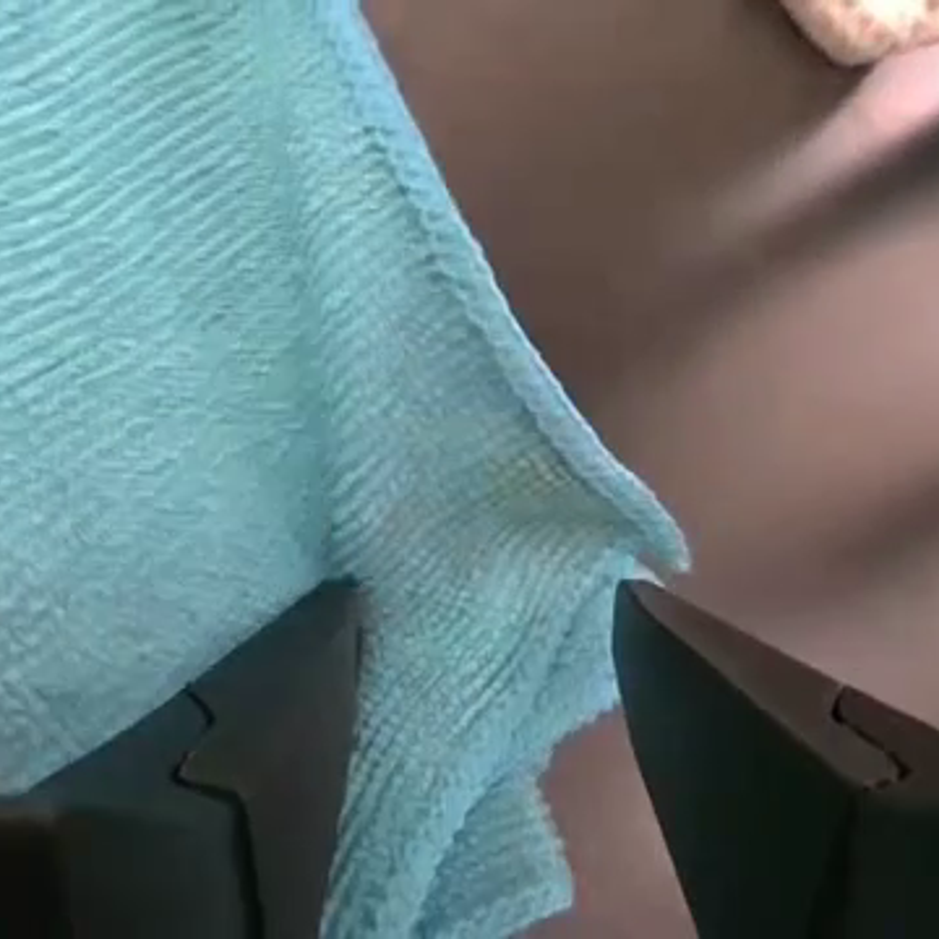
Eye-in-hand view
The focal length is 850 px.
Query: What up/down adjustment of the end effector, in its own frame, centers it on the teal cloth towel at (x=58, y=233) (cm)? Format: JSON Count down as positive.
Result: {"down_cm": -4.8}
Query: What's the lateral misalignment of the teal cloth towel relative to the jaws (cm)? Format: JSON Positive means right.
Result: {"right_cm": -5.5}
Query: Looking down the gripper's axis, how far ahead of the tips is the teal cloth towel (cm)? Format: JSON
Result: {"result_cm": 1.3}
